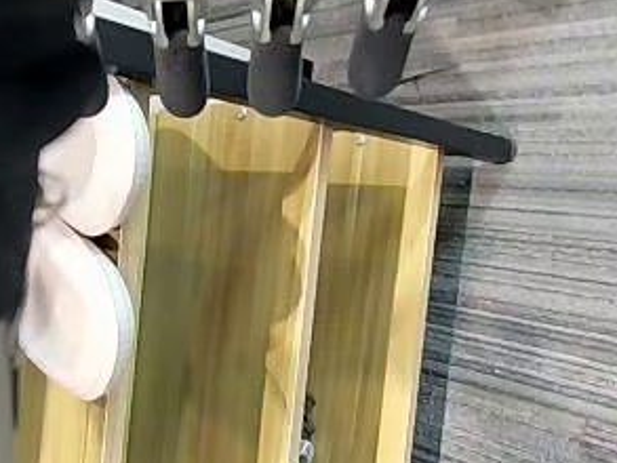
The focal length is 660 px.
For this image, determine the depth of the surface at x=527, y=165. The depth is 29.1 in.
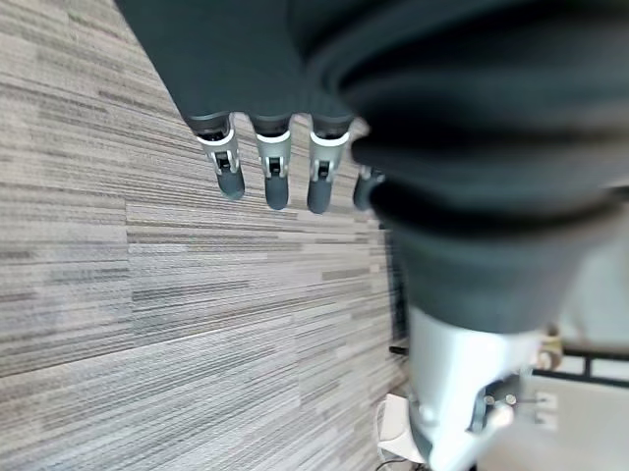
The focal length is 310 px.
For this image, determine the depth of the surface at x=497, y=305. The depth is 2.6 in.
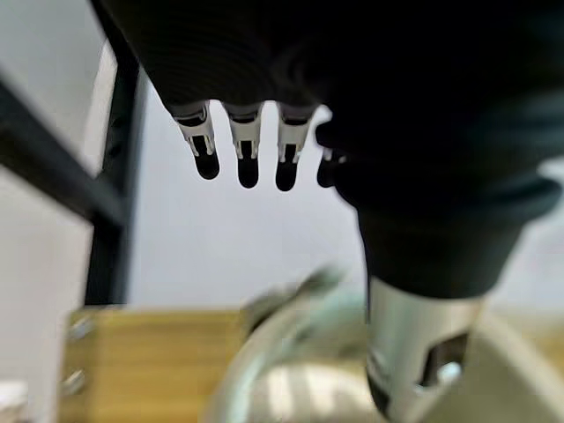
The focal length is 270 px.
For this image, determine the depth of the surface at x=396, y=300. The depth is 2.6 in.
